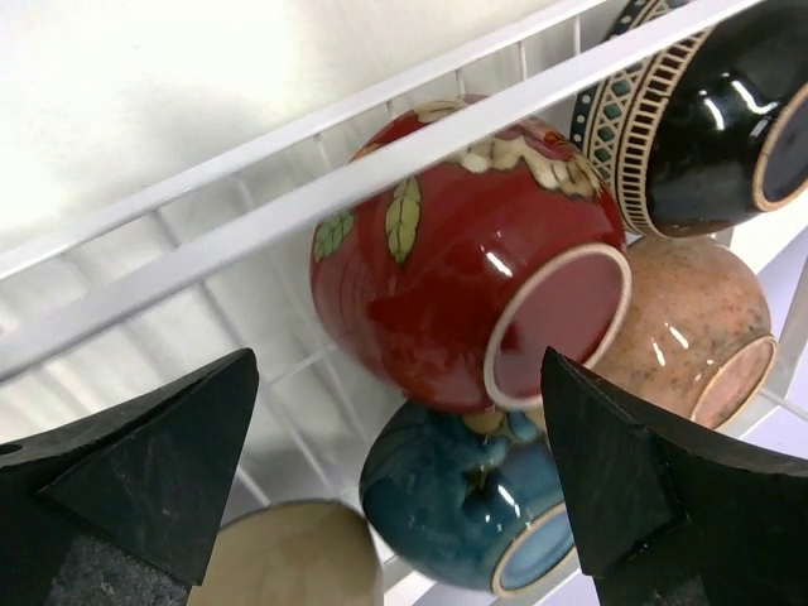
Is the gripper lined up with the red bowl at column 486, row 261 to within 0.02 meters?
1) No 2) Yes
Answer:
1
Left or right of the claw is the dish rack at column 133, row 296?
1) left 2) right
Answer:
1
Along the approach vector, what's the offset from the TCP to the red bowl?
Answer:
0.010 meters
